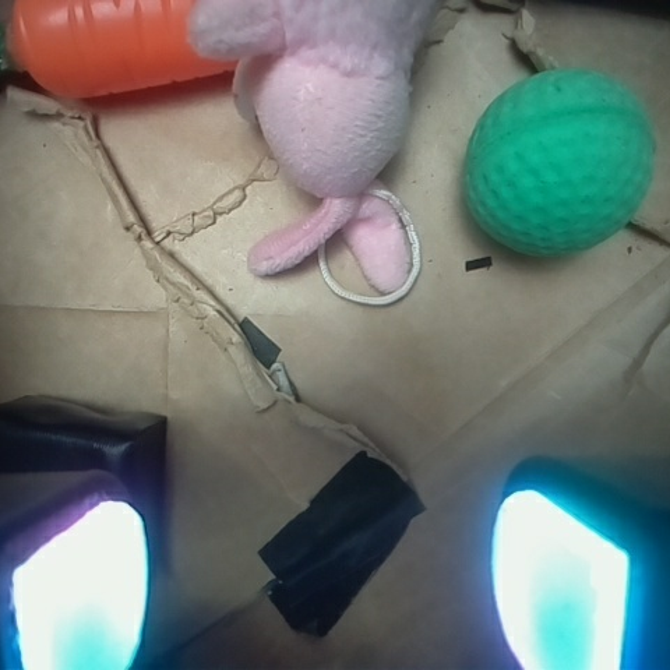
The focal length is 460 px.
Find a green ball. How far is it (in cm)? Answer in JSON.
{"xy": [559, 162], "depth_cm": 8.8}
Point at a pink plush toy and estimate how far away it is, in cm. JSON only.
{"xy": [324, 99], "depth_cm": 9.0}
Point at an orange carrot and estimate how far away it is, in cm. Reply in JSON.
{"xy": [99, 50], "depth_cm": 10.2}
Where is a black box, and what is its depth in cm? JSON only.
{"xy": [73, 436], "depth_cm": 11.3}
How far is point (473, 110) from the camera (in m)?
0.121
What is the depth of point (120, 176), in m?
0.127
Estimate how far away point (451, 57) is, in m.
0.119
